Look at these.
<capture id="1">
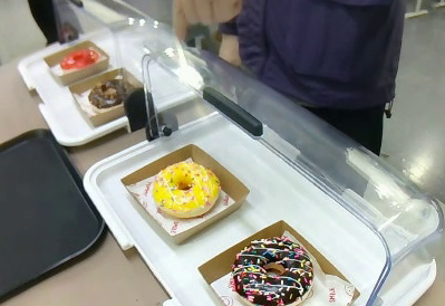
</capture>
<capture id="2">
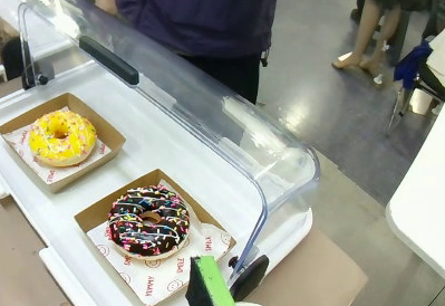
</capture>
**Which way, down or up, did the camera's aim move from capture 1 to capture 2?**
Down

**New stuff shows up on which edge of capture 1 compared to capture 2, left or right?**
Left

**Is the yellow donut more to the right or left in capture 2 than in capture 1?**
Left

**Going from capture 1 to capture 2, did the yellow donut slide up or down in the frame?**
Up

